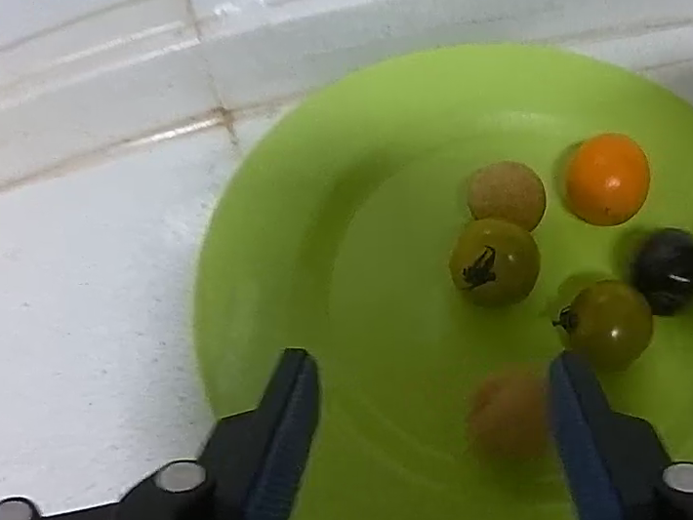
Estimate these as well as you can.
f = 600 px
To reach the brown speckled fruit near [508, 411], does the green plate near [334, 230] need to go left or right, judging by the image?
right
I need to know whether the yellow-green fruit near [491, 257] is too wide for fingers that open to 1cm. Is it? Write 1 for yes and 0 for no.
1
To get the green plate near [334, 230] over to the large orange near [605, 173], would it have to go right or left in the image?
right
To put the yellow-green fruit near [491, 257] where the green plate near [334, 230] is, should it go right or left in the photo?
left
